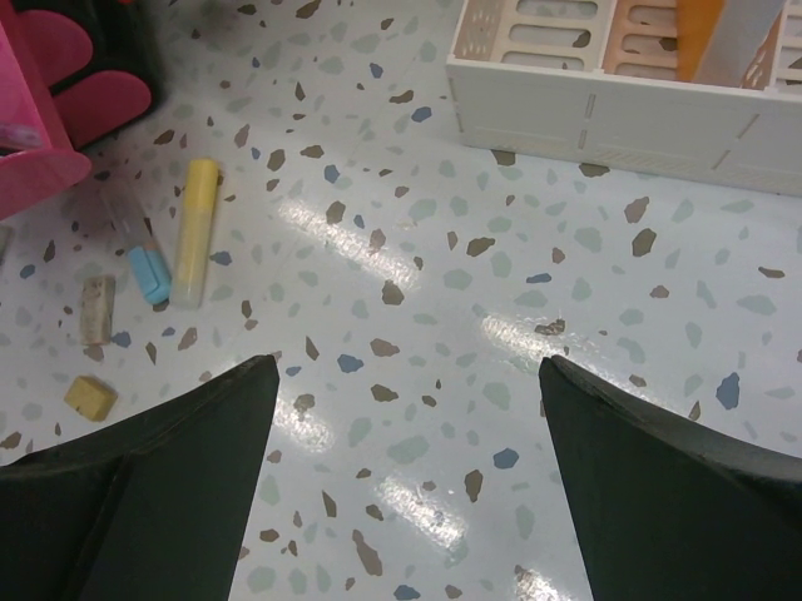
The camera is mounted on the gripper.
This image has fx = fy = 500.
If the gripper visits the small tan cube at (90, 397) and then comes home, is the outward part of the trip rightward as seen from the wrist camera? No.
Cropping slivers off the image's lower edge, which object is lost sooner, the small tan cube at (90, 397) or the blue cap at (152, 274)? The small tan cube.
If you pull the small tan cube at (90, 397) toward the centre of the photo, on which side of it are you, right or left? Right.
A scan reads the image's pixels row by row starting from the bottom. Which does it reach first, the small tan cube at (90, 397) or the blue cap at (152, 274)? The small tan cube.
